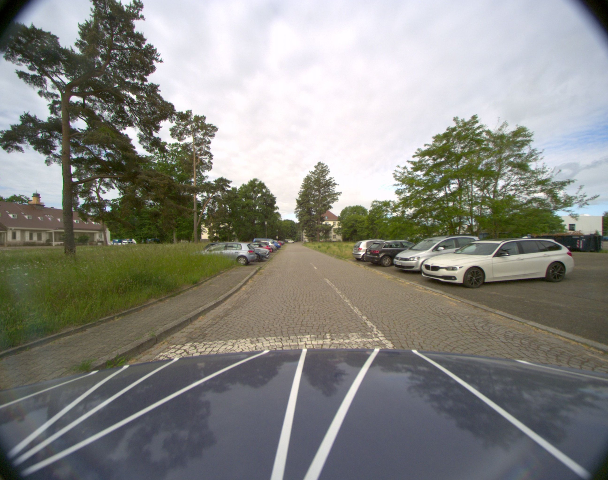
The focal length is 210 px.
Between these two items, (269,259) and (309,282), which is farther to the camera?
(269,259)

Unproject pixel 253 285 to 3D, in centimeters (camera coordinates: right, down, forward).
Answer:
(-199, 166, 826)

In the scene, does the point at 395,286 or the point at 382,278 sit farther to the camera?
the point at 382,278

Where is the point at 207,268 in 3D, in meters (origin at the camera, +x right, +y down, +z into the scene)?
(-4.25, 1.16, 9.27)

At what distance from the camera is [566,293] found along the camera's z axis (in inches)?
241

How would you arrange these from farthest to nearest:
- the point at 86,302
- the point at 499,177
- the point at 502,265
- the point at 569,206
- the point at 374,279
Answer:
the point at 499,177
the point at 569,206
the point at 374,279
the point at 502,265
the point at 86,302

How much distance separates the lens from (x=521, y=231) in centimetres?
1744

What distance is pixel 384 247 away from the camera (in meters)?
11.9

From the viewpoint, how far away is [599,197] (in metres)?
13.9

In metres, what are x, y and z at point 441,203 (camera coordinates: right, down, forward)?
(10.02, -2.88, 15.72)

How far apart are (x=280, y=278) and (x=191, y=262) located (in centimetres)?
360

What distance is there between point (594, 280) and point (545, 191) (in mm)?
11551

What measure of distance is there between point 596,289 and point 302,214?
72.4 meters

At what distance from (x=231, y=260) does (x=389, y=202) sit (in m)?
12.8

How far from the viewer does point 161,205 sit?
1430 centimetres

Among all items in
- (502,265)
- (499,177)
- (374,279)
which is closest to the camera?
(502,265)

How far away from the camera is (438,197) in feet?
49.2

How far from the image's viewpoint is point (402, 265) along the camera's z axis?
371 inches

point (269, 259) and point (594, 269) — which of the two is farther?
point (269, 259)

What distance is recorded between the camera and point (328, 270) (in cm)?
1168

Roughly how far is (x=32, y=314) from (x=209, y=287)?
12.9ft

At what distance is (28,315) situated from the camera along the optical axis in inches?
142

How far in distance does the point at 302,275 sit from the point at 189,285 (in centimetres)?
475
